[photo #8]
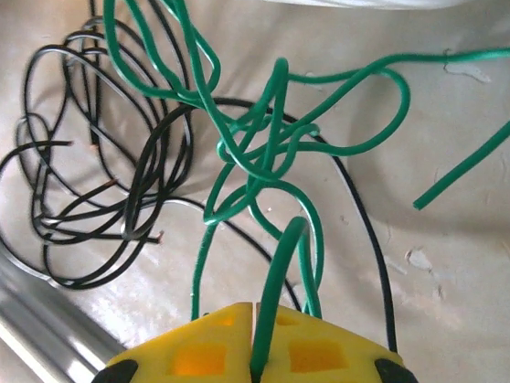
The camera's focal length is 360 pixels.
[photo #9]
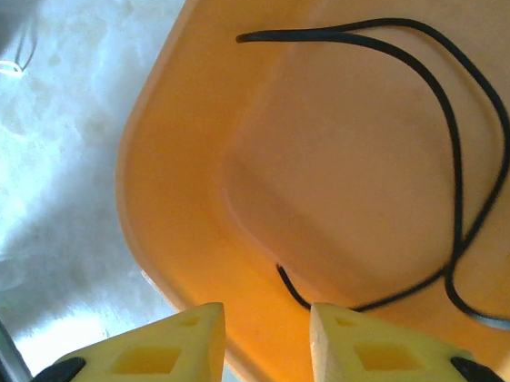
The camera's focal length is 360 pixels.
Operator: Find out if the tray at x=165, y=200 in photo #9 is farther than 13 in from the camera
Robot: no
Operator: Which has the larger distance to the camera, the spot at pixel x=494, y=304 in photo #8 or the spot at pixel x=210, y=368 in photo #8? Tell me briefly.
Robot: The more distant is the spot at pixel x=494, y=304 in photo #8.
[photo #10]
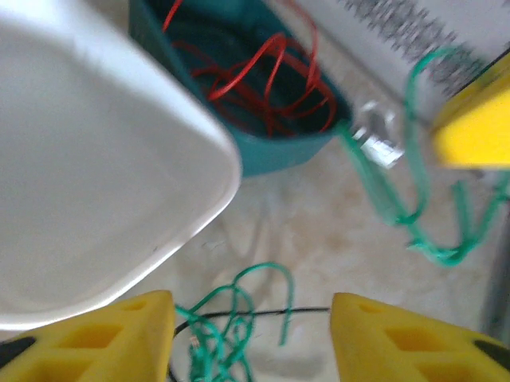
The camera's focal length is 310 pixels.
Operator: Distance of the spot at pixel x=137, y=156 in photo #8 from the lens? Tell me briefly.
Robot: It's roughly 7.9 in from the lens.
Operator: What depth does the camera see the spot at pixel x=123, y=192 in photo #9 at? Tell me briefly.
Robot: It's roughly 6.0 in from the lens.
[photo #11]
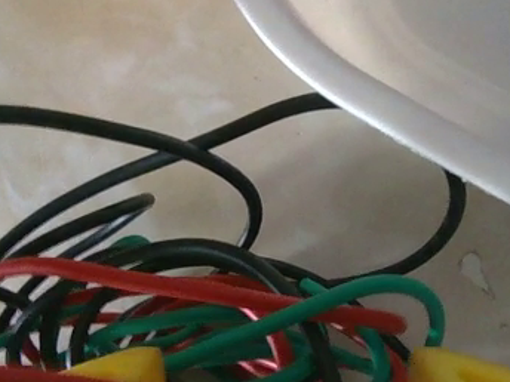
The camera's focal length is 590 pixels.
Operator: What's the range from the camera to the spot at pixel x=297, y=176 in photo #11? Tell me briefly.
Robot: About 5.9 in.
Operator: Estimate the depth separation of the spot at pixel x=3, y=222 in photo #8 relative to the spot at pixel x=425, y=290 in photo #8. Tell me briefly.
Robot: I'd say 5.7 in.
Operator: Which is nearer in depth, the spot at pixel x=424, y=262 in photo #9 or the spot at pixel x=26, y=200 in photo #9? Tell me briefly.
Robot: Closer: the spot at pixel x=424, y=262 in photo #9
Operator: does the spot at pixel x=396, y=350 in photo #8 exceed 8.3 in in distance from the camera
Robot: no
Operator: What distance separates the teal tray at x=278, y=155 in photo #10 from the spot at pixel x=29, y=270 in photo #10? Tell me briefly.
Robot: It's about 7.2 in.
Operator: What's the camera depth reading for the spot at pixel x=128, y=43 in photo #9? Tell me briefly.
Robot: The camera is 9.4 in from the spot at pixel x=128, y=43 in photo #9.
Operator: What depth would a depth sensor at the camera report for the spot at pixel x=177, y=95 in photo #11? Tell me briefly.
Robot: It's about 6.2 in away.
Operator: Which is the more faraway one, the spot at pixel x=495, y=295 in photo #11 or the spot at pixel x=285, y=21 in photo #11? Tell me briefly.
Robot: That would be the spot at pixel x=495, y=295 in photo #11.
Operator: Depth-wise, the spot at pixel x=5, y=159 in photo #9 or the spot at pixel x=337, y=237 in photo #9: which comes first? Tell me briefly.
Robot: Closer: the spot at pixel x=337, y=237 in photo #9
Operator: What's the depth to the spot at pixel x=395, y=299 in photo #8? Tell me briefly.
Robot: It's 5.7 in away.
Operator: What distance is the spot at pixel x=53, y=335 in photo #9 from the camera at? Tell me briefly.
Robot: It's roughly 10.9 in from the lens.
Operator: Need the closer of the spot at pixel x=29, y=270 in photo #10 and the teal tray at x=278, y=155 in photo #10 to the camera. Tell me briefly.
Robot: The spot at pixel x=29, y=270 in photo #10 is the nearer one.
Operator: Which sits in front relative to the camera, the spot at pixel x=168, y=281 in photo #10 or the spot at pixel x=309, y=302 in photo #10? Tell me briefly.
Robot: That's the spot at pixel x=168, y=281 in photo #10.
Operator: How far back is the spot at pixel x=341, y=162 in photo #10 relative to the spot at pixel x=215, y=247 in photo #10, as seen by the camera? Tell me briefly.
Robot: Close to 4.9 in.
